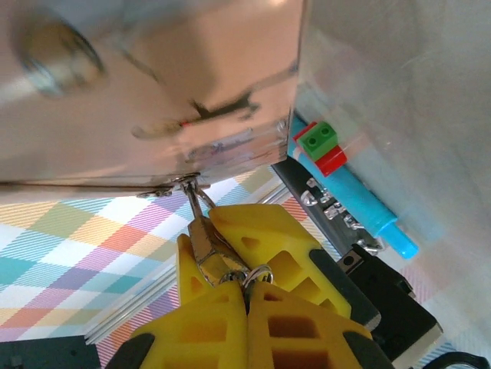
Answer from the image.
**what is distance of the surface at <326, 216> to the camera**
417 millimeters

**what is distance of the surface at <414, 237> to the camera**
309 millimeters

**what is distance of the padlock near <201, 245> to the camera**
101 millimeters

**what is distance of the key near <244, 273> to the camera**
97 millimeters

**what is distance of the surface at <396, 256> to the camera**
477 millimeters

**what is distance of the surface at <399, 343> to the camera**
116 millimeters

